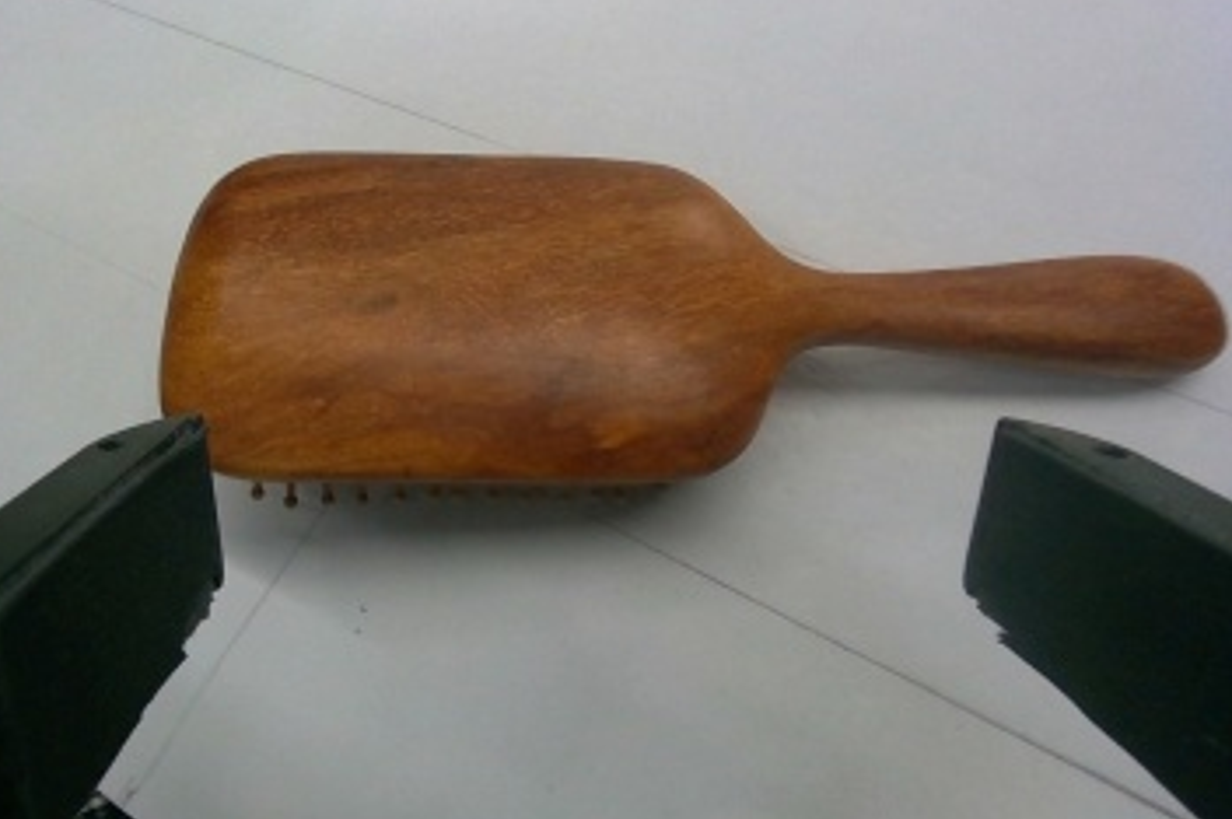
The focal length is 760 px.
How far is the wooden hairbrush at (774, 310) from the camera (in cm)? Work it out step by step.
Real span ≈ 23.5 cm
Edge pixels: (167, 328), (1217, 298)
Apparent span = √((1217 − 167)² + (328 − 298)²) = 1050 px
Distance = focal length × real span ÷ apparent span = 760 × 23.5 ÷ 1050 = 17.0 cm
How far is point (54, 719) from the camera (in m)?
0.062
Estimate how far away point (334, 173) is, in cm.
17.6
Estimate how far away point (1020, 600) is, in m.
0.085
